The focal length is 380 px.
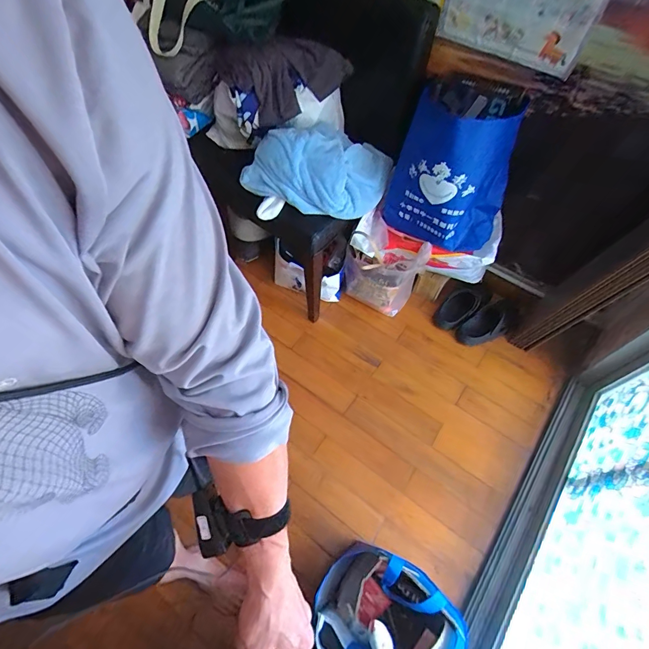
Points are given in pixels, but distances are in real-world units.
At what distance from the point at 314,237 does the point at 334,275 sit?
0.983 ft

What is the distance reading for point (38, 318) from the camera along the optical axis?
0.644 ft

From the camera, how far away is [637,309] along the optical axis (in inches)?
50.43

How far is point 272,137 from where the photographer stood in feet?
3.630

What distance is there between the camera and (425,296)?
5.128 ft

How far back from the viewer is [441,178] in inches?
39.88

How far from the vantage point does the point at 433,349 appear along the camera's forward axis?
1.461 meters

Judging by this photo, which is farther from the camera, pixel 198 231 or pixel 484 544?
pixel 484 544

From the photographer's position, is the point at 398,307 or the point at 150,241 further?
the point at 398,307

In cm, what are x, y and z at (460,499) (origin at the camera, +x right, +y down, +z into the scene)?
(43.6, 56.0, 122.6)

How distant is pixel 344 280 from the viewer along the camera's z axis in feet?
4.733

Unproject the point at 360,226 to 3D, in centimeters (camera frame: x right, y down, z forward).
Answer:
(11.7, -31.9, 124.5)

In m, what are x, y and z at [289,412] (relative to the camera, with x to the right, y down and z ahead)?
(-0.034, 0.086, 0.376)

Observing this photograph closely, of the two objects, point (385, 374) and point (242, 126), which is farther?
point (385, 374)

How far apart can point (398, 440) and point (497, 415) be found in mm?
373

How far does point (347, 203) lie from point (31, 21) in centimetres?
101.7

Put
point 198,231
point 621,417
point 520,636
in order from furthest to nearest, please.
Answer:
point 621,417 > point 520,636 > point 198,231

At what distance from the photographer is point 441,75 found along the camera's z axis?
1163mm

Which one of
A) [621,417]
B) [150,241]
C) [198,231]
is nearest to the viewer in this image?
[150,241]

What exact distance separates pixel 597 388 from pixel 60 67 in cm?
156.8

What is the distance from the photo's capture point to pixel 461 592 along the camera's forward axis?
3.768ft

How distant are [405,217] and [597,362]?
33.55 inches

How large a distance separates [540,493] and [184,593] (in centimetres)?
111.8
